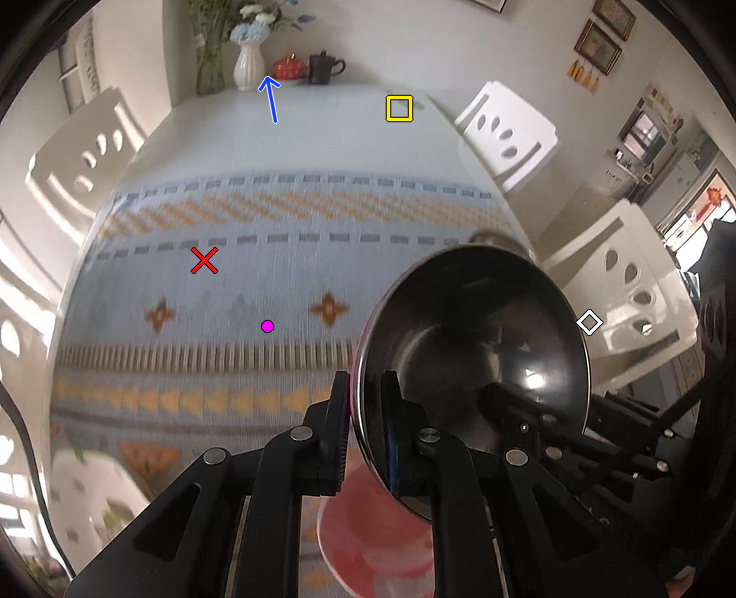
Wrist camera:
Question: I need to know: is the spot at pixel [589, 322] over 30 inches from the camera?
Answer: No.

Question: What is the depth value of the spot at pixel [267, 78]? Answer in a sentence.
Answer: The distance between the lens and the spot at pixel [267, 78] is 23.5 inches.

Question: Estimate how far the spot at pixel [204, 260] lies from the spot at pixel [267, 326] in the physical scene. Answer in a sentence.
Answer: The distance from the spot at pixel [267, 326] to the spot at pixel [204, 260] is 5.0 inches.

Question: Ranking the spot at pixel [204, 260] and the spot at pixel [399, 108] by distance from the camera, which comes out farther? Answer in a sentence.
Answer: Comparing how far the spot at pixel [204, 260] and the spot at pixel [399, 108] are from the camera, the farther is the spot at pixel [399, 108].

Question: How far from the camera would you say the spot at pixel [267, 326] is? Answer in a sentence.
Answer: The spot at pixel [267, 326] lies at roughly 11.2 inches from the camera.

